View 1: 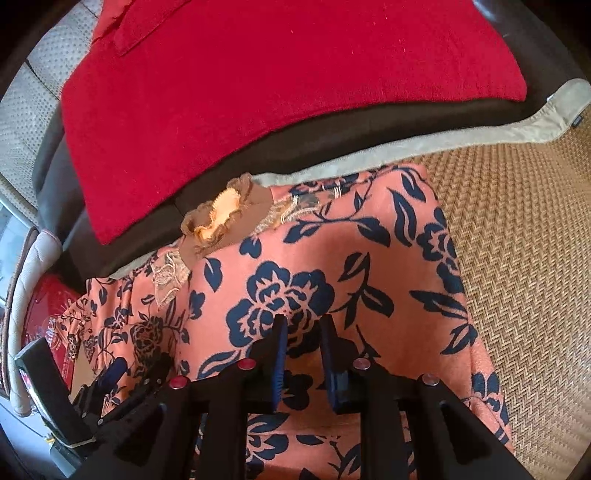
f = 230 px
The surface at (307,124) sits 235 mm from the camera.
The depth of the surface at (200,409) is 64 mm.
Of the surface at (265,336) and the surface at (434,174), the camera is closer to the surface at (265,336).
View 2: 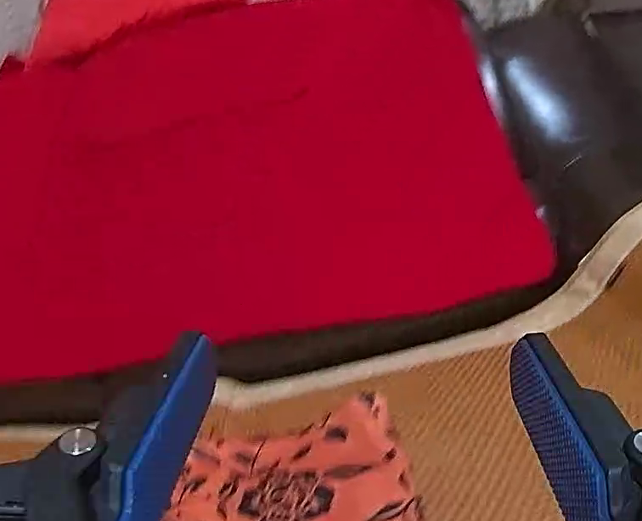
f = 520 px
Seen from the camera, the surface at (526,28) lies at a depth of 928 mm.
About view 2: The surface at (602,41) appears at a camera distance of 912 mm.
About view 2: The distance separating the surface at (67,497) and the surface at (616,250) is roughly 725 mm.
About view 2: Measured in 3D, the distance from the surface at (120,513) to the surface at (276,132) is 715 mm.
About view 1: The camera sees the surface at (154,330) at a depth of 233 mm.
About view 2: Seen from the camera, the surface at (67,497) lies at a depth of 77 mm.
